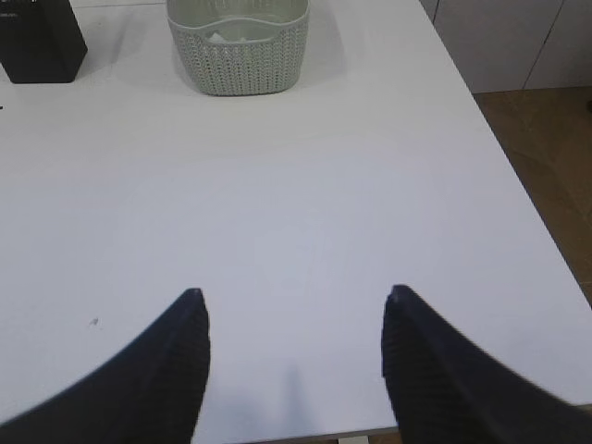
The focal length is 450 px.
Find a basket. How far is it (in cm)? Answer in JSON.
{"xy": [239, 42], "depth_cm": 46.3}
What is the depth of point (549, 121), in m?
1.595
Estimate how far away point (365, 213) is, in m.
0.420
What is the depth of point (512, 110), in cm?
163.2
